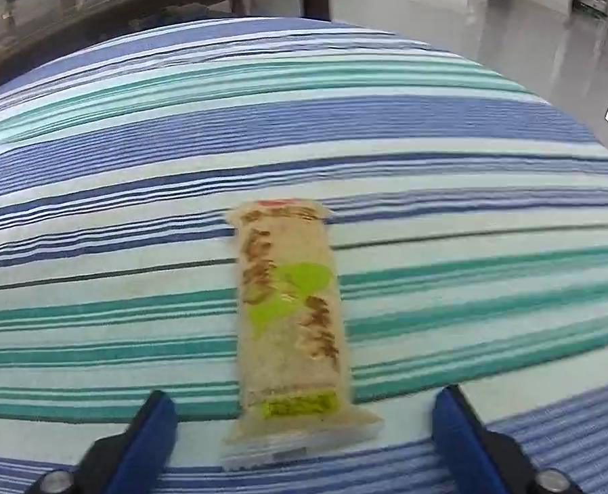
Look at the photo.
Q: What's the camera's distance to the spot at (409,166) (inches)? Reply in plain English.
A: The distance between the lens and the spot at (409,166) is 8.1 inches.
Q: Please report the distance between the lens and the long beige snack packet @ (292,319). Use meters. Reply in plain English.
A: The estimated depth of the long beige snack packet @ (292,319) from the camera is 0.131 meters.
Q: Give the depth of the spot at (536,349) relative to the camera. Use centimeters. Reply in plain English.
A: From the viewpoint of this photo, the spot at (536,349) is 13.3 centimeters away.
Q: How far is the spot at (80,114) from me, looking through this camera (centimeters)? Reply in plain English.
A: From where the picture was taken, the spot at (80,114) is about 26.5 centimeters away.
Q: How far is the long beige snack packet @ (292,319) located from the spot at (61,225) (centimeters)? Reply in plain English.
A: A string stretched from the long beige snack packet @ (292,319) to the spot at (61,225) would measure 13.3 centimeters.
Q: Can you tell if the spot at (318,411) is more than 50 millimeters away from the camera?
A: Yes
